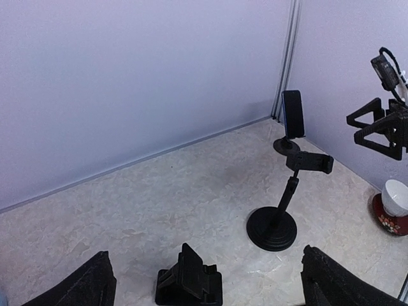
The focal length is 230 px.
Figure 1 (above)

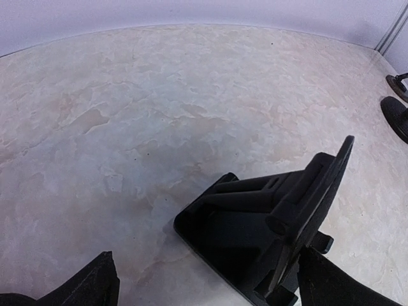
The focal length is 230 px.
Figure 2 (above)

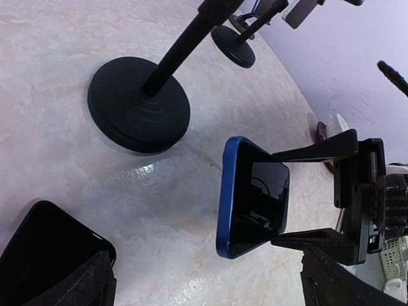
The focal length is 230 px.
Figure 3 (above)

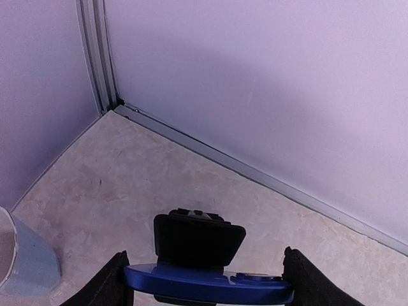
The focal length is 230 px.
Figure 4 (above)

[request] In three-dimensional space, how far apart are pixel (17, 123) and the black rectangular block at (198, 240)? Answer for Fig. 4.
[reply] roughly 11.7 in
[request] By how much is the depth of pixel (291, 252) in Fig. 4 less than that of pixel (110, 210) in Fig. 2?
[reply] 3.3 in
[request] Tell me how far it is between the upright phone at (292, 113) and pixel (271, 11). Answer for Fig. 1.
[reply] roughly 14.2 in
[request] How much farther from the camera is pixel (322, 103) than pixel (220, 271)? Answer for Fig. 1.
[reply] roughly 14.3 in
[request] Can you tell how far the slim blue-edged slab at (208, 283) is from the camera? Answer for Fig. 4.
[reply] roughly 2.7 in
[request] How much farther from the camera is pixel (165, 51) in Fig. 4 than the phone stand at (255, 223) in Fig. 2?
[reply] 4.2 in
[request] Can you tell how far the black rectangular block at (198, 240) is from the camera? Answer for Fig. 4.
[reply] roughly 6.3 in
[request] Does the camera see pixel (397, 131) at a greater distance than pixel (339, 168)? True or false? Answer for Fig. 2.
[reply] true
